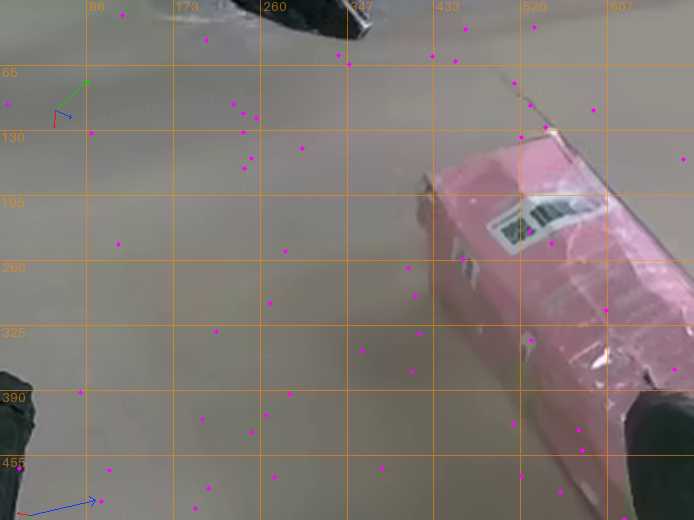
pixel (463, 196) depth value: 26 cm.
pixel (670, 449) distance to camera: 9 cm.
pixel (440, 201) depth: 26 cm.
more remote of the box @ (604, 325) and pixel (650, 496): The box @ (604, 325).
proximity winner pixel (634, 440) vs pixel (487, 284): Pixel (634, 440).
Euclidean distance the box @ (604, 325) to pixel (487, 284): 3 cm.
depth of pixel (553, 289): 24 cm.
